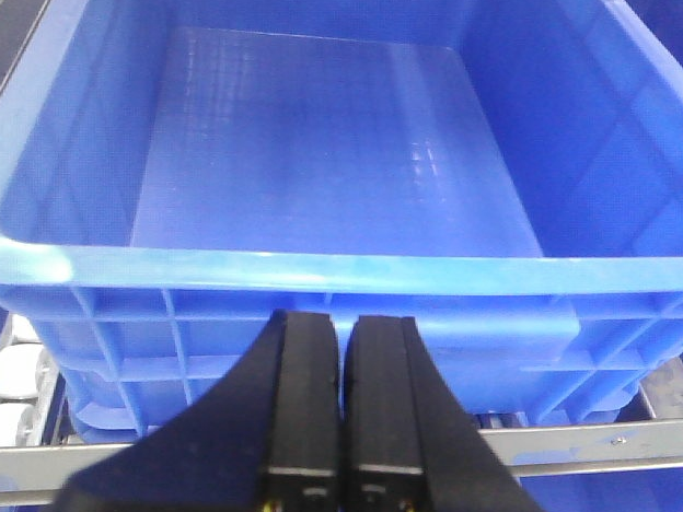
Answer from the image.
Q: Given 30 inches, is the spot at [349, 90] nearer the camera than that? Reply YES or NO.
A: YES
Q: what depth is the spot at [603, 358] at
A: 10.2 inches
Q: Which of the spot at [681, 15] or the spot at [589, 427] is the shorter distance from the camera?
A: the spot at [589, 427]
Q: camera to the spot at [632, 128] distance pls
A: 12.6 inches
